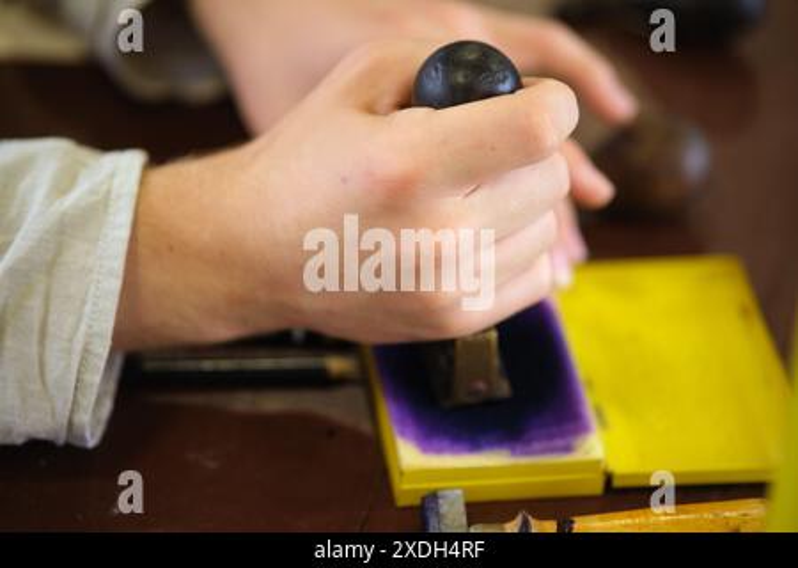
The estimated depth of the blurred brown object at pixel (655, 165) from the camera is 65.8 centimetres.
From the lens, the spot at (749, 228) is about 66.9 centimetres away.
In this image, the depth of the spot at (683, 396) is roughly 57.9 centimetres.
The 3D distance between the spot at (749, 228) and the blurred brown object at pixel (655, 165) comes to 4.8 centimetres.
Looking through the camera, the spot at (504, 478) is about 54.4 centimetres away.
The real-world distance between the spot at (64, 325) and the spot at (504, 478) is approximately 15.1 centimetres.
